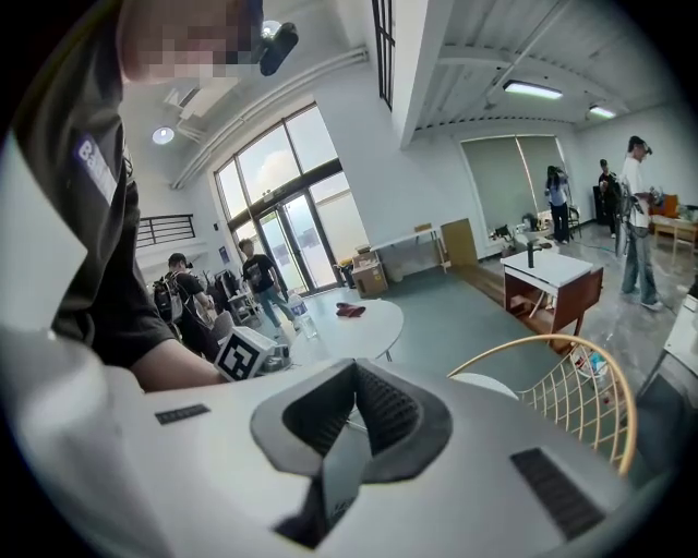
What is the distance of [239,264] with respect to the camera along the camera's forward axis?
394.1cm

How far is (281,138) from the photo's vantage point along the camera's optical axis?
10.060ft

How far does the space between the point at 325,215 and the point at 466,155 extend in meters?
3.25

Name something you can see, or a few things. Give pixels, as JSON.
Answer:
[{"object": "cushion", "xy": [488, 385]}]

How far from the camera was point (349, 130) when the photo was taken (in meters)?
2.61

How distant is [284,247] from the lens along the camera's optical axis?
3787mm

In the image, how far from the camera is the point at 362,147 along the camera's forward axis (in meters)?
2.69

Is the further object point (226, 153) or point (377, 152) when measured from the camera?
point (226, 153)

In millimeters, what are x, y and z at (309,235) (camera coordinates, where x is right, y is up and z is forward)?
(-1030, 948, 3632)

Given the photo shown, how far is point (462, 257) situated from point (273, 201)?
434.7 centimetres

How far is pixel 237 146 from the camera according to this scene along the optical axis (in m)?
3.10

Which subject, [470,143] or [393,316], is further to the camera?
[470,143]

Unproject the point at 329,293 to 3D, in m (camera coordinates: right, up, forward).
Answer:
(-0.543, -0.366, 3.635)

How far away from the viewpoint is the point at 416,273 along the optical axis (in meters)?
3.02

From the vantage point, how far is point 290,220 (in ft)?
11.79

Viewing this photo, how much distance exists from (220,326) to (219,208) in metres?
3.85

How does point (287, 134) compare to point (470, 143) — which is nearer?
point (470, 143)

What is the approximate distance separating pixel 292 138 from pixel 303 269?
3151 mm
